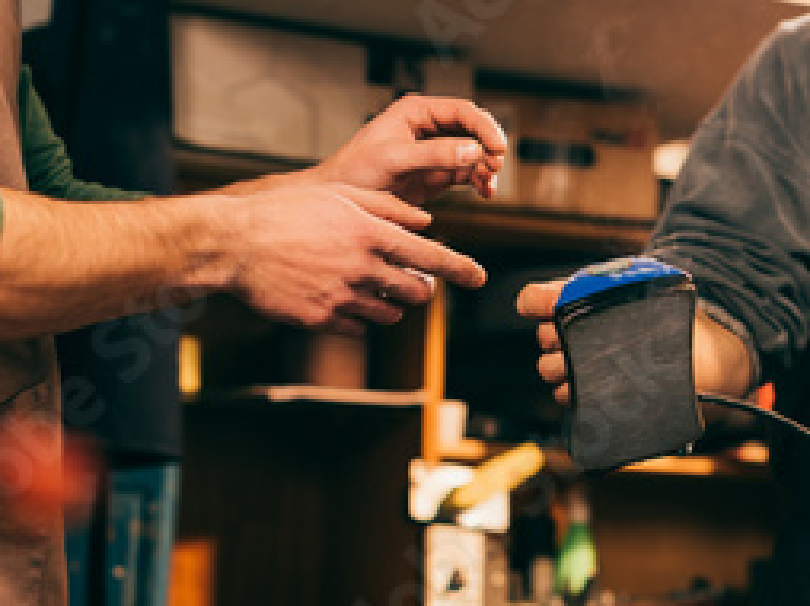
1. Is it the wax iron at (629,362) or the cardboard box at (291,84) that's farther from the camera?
Probably the cardboard box.
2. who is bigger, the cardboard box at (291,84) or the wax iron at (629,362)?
The bigger one is the cardboard box.
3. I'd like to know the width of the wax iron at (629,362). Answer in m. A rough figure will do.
Something like 0.1 m.
